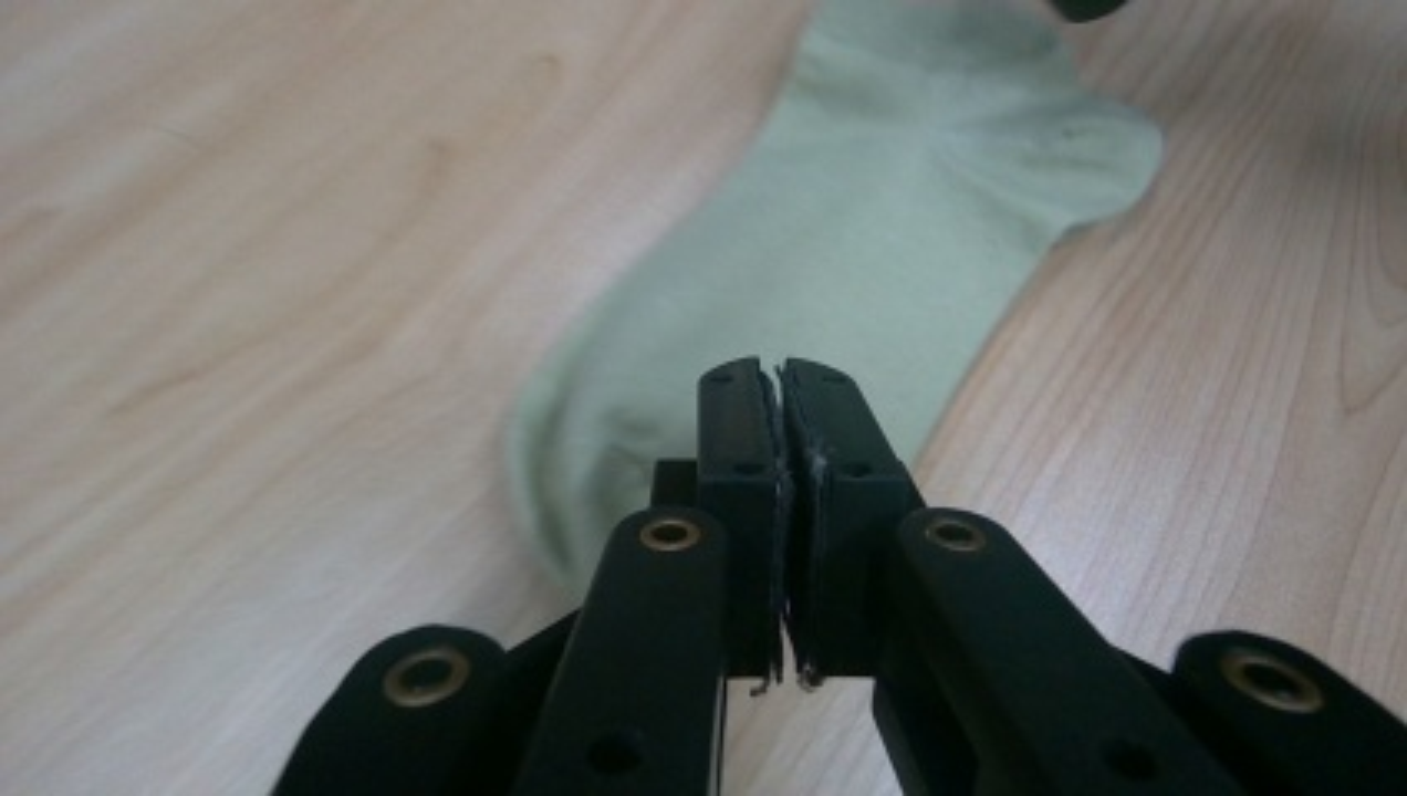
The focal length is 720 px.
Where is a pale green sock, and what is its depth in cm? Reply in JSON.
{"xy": [940, 150], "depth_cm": 19.9}
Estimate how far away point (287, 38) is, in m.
0.20
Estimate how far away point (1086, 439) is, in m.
0.16
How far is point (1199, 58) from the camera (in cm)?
21.9
